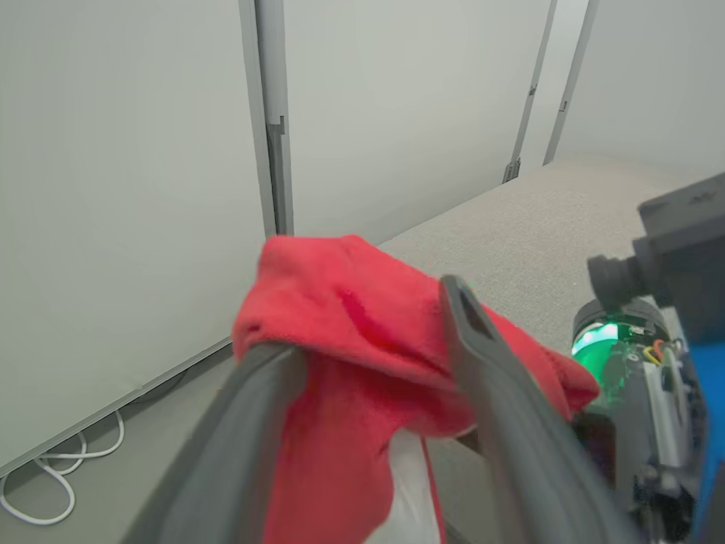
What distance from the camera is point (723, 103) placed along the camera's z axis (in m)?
0.92

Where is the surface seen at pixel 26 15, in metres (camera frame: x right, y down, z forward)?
(-0.369, -0.282, 0.409)

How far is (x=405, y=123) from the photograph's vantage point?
0.94 meters

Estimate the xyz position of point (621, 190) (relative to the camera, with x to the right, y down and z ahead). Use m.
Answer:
(0.583, -0.183, 0.798)

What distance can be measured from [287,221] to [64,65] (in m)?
0.44

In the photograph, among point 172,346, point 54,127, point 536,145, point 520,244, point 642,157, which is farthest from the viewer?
point 536,145

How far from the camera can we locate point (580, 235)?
2.010 ft

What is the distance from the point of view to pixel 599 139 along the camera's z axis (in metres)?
1.22

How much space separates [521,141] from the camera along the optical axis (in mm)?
1482

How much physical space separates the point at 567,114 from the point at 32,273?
151.1 centimetres

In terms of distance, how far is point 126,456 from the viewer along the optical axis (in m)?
0.69

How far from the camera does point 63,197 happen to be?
51.3 cm

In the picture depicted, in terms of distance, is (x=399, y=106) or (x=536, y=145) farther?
(x=536, y=145)

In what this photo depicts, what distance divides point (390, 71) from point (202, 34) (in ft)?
1.38

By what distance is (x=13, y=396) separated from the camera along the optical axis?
22.37 inches

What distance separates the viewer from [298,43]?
648 millimetres

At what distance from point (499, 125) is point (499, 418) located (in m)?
1.42

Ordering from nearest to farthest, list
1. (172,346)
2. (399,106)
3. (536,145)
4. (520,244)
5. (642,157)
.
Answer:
1. (520,244)
2. (172,346)
3. (399,106)
4. (642,157)
5. (536,145)

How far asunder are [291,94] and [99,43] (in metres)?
0.30

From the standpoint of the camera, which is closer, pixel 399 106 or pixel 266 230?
pixel 266 230

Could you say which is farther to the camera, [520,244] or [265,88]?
[265,88]

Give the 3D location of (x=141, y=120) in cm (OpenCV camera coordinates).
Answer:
(-30.7, -21.2, 54.0)

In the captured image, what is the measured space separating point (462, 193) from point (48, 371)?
1191 mm
